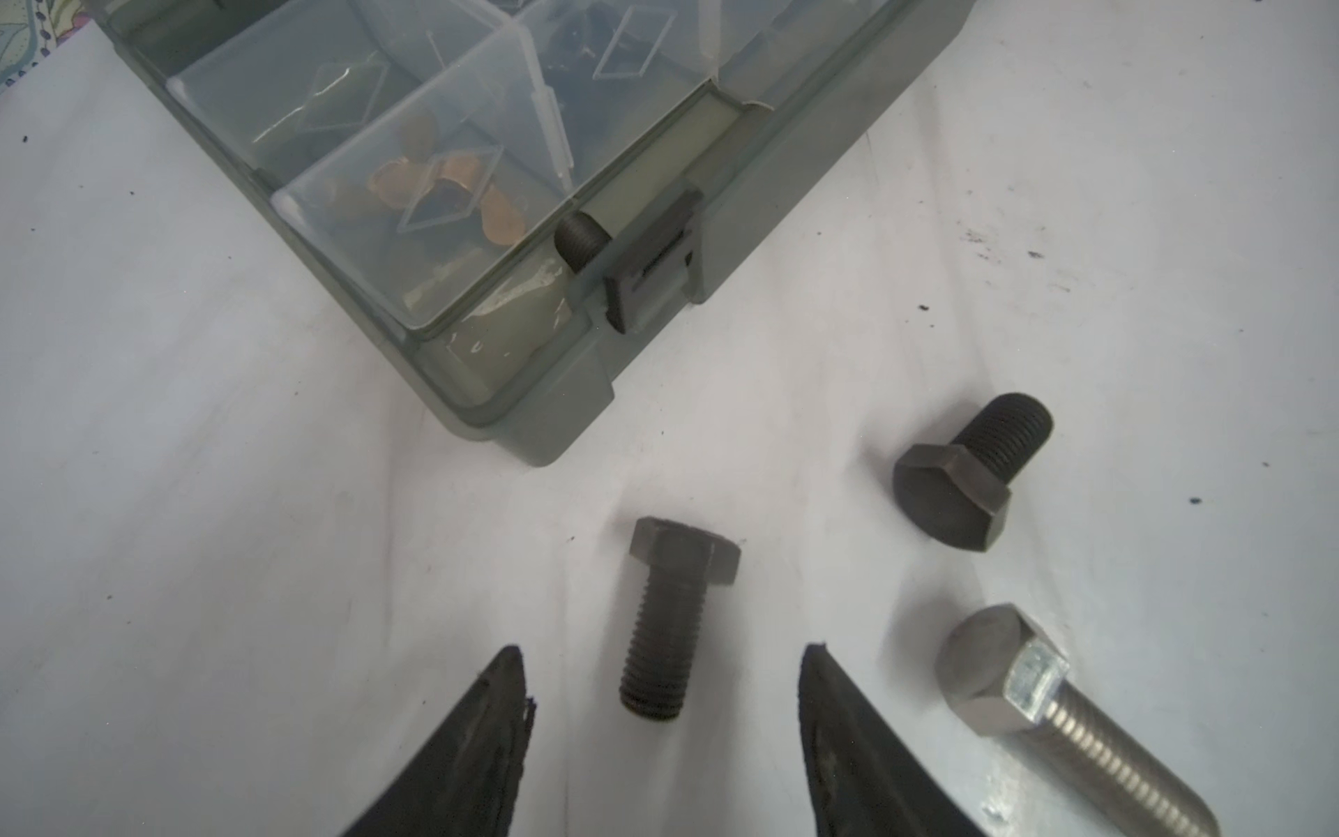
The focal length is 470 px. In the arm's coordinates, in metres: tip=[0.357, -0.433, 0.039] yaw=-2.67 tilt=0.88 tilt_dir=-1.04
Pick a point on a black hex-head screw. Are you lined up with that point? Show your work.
Black hex-head screw: at (690, 556)
Going straight down, the gripper lands at: (666, 669)
Error right in the image ≈ 0.006 m
Error up in the image ≈ 0.022 m
Image right, in the arm's axes = (cos(yaw), sin(yaw)) = (cos(-2.67), sin(-2.67)) = (-0.891, -0.454)
Image up, in the arm's axes = (-sin(yaw), cos(yaw)) = (0.454, -0.891)
Move = error right × image right + error up × image up = 0.006 × (-0.891, -0.454) + 0.022 × (0.454, -0.891) = (0.005, -0.022) m
Target = tip + move = (0.357, -0.433) + (0.005, -0.022) = (0.362, -0.455) m
Distance to move = √(0.005² + (-0.022)²) = 0.023 m
Lined up (within 0.02 m)? 0.023 ≥ 0.02, so no
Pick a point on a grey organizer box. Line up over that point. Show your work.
Grey organizer box: at (415, 129)
Going straight down, the gripper lands at: (666, 669)
Error right in the image ≈ -0.057 m
Error up in the image ≈ 0.111 m
Image right, in the arm's axes = (cos(yaw), sin(yaw)) = (cos(-2.67), sin(-2.67)) = (-0.891, -0.454)
Image up, in the arm's axes = (-sin(yaw), cos(yaw)) = (0.454, -0.891)
Move = error right × image right + error up × image up = -0.057 × (-0.891, -0.454) + 0.111 × (0.454, -0.891) = (0.101, -0.073) m
Target = tip + move = (0.357, -0.433) + (0.101, -0.073) = (0.458, -0.506) m
Distance to move = √(0.101² + (-0.073)²) = 0.125 m
Lined up already (within 0.02 m)? 0.125 ≥ 0.02, so no
